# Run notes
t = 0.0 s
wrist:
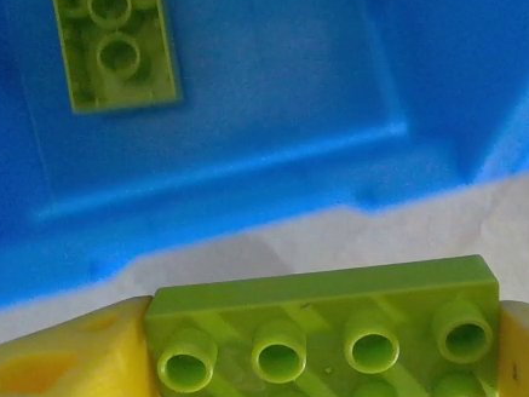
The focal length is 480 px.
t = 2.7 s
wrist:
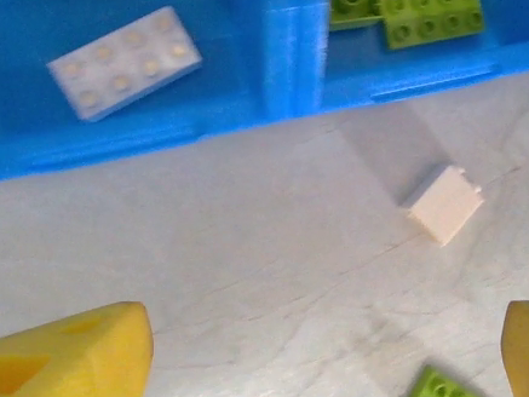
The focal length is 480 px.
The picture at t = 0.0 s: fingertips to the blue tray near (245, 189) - 5 cm
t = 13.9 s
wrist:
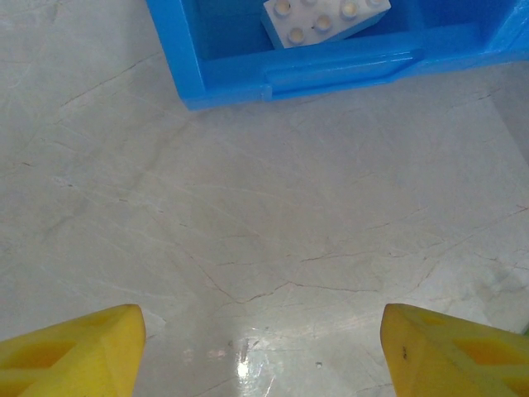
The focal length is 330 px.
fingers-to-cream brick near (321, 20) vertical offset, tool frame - 8 cm up
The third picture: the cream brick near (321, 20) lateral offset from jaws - 3 cm to the right
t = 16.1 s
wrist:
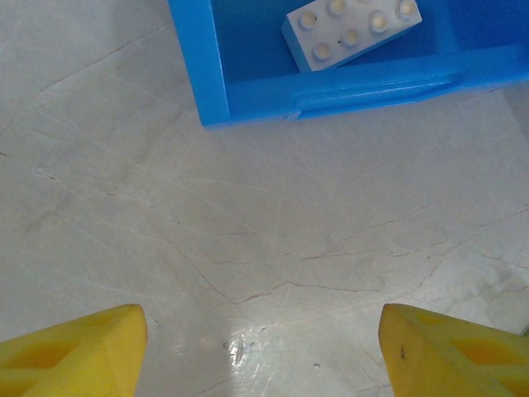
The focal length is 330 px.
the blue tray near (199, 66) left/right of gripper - left
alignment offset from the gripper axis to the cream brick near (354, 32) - 5 cm to the right, then 8 cm up
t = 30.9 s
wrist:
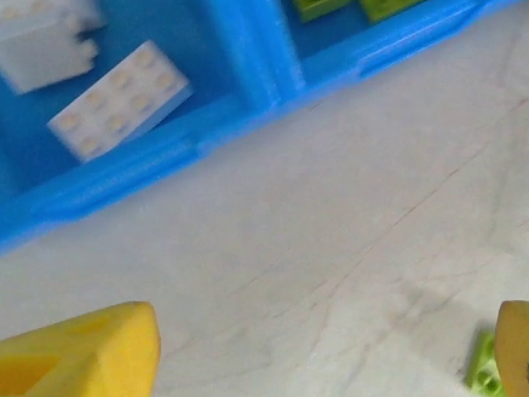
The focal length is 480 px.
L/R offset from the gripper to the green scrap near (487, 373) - 9 cm to the right
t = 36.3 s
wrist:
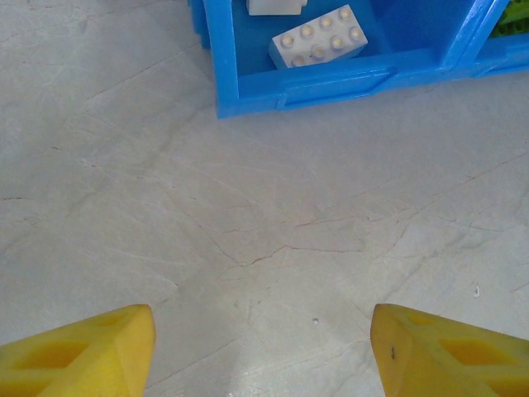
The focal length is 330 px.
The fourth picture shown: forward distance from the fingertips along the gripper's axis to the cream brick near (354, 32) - 11 cm
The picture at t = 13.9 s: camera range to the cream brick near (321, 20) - 17 cm
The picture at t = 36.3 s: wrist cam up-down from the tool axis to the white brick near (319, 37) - 8 cm up
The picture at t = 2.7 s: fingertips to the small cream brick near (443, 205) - 20 cm
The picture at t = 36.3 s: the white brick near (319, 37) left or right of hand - right
